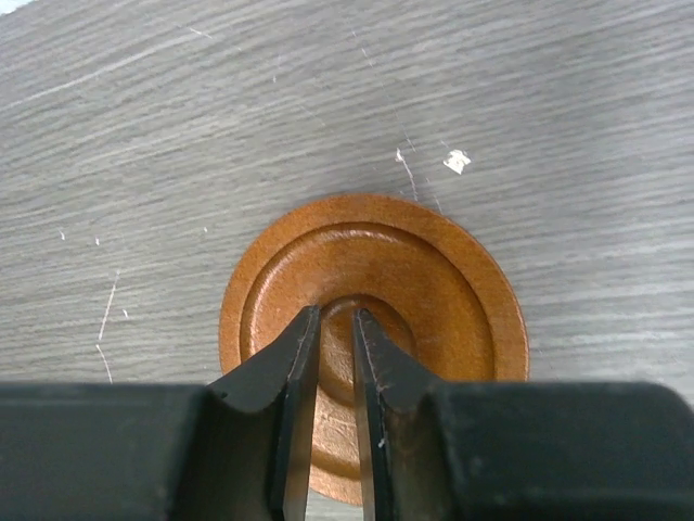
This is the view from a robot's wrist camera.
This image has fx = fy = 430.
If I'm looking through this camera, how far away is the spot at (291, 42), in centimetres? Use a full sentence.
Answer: The spot at (291, 42) lies at roughly 15.4 centimetres from the camera.
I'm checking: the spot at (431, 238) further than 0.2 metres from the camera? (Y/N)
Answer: N.
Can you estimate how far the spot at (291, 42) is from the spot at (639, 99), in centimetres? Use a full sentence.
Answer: A straight line from the spot at (639, 99) to the spot at (291, 42) would be 11.4 centimetres long.
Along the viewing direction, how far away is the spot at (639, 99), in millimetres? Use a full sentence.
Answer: Relative to the camera, the spot at (639, 99) sits at a depth of 123 millimetres.
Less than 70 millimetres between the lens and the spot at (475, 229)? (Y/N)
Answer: N.
